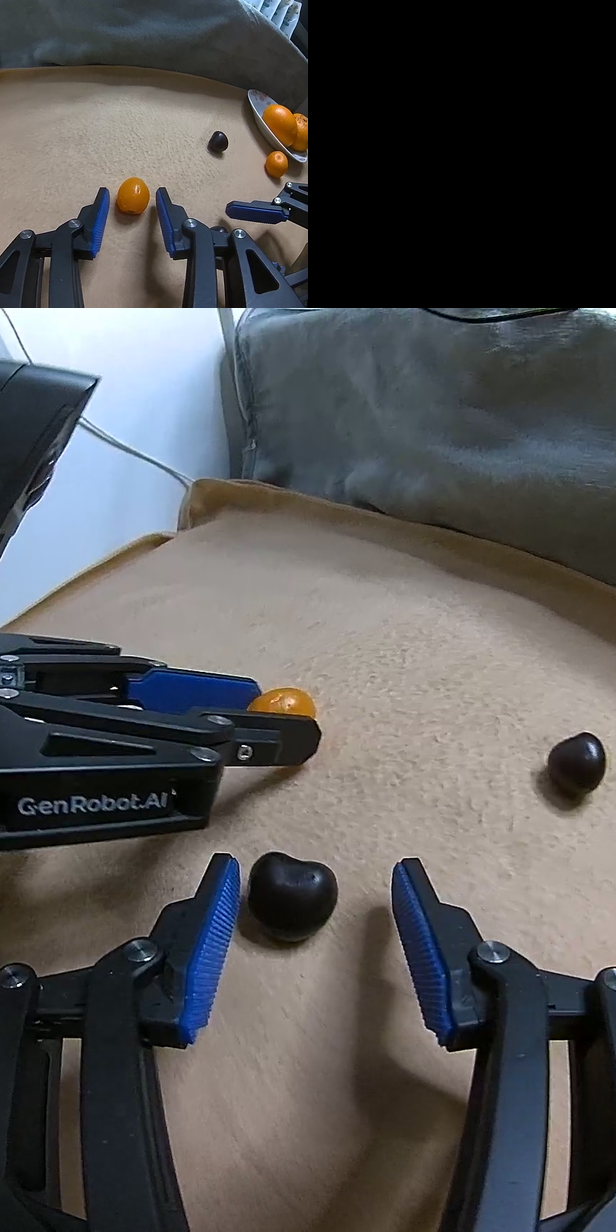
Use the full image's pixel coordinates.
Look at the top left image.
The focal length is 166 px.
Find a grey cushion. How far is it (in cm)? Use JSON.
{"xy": [109, 25], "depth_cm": 16.0}
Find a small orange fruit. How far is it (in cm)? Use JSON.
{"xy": [133, 195], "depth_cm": 11.3}
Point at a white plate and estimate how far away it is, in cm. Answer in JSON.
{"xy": [256, 104], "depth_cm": 25.3}
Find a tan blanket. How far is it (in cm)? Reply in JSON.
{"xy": [42, 146], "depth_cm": 14.1}
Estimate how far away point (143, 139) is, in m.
0.166
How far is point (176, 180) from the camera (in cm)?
14.5
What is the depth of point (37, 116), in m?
0.160
